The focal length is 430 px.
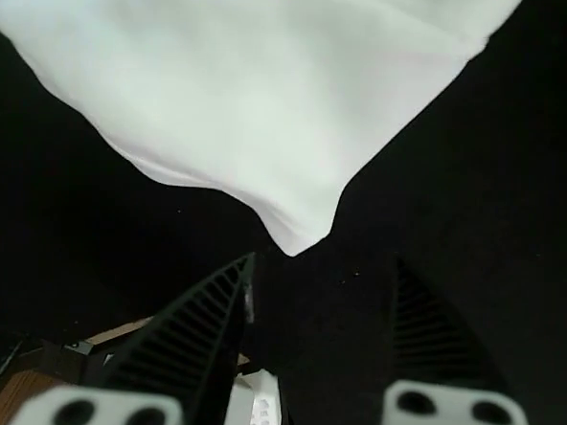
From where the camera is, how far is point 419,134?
152 mm

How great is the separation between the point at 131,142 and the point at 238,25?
5.8 centimetres

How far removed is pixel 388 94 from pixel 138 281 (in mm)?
141

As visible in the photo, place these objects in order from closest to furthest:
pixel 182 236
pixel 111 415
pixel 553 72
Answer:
pixel 111 415
pixel 553 72
pixel 182 236

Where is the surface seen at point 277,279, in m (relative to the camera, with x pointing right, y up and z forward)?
(-0.003, -0.030, 0.198)

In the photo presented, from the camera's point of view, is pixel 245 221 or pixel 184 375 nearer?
pixel 184 375

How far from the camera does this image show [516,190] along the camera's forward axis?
0.161 metres

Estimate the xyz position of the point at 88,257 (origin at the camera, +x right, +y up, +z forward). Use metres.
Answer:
(-0.089, -0.020, 0.201)

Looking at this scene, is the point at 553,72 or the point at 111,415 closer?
the point at 111,415

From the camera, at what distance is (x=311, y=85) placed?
146mm

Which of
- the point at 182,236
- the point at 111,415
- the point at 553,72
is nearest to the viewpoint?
the point at 111,415

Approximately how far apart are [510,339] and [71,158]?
0.694ft

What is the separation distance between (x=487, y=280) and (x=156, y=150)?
148 millimetres

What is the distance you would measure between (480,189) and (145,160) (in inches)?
5.01

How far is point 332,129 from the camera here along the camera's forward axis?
155 mm

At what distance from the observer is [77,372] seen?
0.825ft

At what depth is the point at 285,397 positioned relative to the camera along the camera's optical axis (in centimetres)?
24.8

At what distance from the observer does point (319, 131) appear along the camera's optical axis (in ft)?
0.510

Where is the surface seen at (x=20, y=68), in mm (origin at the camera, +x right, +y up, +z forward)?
(-92, 50, 153)

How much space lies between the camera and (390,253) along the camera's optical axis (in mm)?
183

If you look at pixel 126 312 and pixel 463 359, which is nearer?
pixel 463 359

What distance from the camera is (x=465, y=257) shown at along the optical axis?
0.180 meters

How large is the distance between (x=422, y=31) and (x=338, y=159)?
0.051 meters
